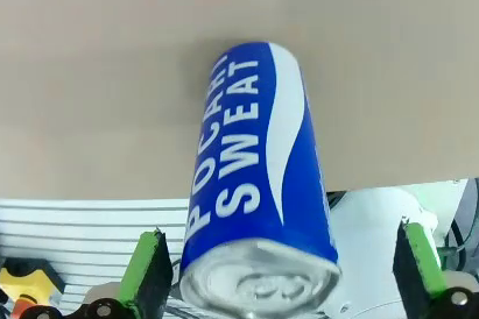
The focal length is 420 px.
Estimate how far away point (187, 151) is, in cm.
24.9
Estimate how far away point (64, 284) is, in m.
0.540
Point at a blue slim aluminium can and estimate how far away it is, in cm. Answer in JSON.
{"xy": [260, 253], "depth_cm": 11.2}
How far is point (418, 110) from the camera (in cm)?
24.1
